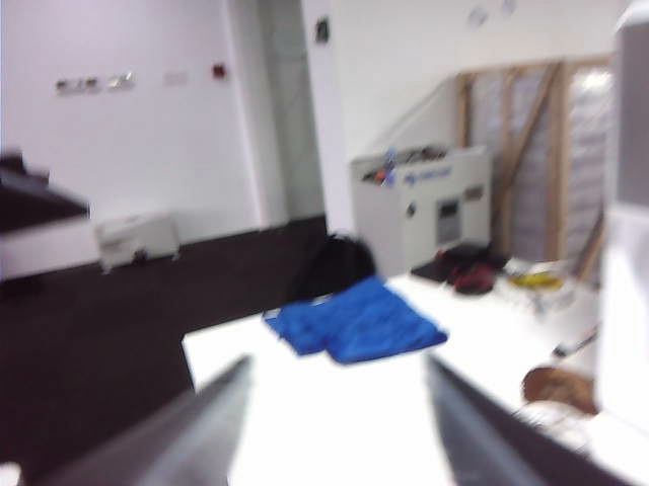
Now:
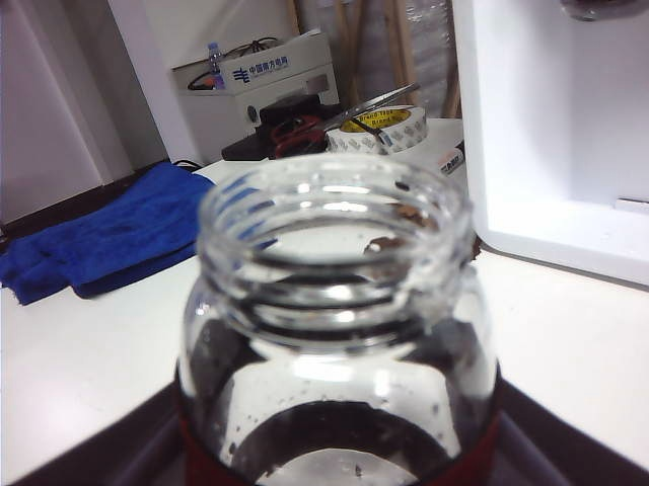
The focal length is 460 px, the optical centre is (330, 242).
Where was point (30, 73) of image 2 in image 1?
[233, 131]
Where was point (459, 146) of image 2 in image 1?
[594, 329]
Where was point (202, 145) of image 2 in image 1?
[359, 224]
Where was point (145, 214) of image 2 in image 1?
[370, 317]
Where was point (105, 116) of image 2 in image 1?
[278, 175]
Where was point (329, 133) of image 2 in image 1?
[497, 282]
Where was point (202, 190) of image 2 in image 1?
[403, 310]
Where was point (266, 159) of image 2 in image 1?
[444, 283]
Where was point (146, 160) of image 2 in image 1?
[300, 214]
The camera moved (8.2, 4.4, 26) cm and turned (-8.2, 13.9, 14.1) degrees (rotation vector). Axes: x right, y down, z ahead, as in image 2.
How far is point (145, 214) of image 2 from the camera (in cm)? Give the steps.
Match in image 1: (370, 317)
Lens distortion: small
Without the rotation = (370, 317) rotated by (8.2, -13.9, -14.1) degrees = (268, 253)
Parallax in x = 268 − 145 = 123 px
Pixels from centre = 268 − 330 = -62 px
Depth = (focal length × move right − pixels from centre × move ahead) ÷ parallax = (460 × 8.2 − (-62) × 26) ÷ 123 = (3772 − (-1612)) ÷ 123 = 5384 ÷ 123 = 43.8 cm
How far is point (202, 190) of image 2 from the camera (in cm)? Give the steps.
Match in image 1: (403, 310)
Lens distortion: small
Without the rotation = (403, 310) rotated by (8.2, -13.9, -14.1) degrees = (298, 238)
Parallax in x = 298 − 202 = 96 px
Pixels from centre = 298 − 330 = -32 px
Depth = (focal length × move right − pixels from centre × move ahead) ÷ parallax = (460 × 8.2 − (-32) × 26) ÷ 96 = (3772 − (-832)) ÷ 96 = 4604 ÷ 96 = 48.0 cm
